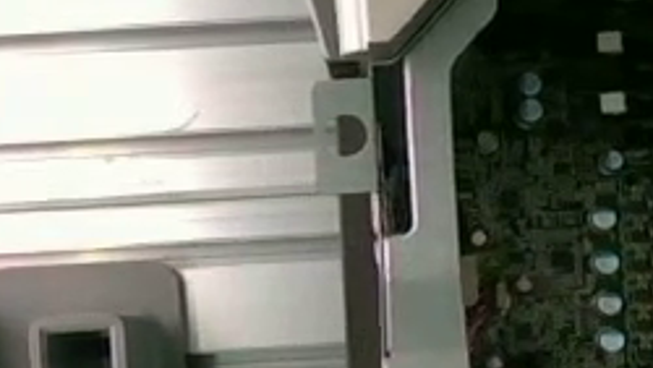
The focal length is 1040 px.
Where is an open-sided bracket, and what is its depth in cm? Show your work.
Pixel: (346, 113)
Opposite edges: (340, 82), (348, 191)
Span in the image = √((348 - 340)² + (191 - 82)²) = 109 px
Actual span ≈ 2.3 cm
Distance = focal length · actual span / span in the image = 1040 · 2.3 / 109 = 21.9 cm
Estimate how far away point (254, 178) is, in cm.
37.5
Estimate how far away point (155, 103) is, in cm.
37.4
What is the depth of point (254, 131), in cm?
37.5
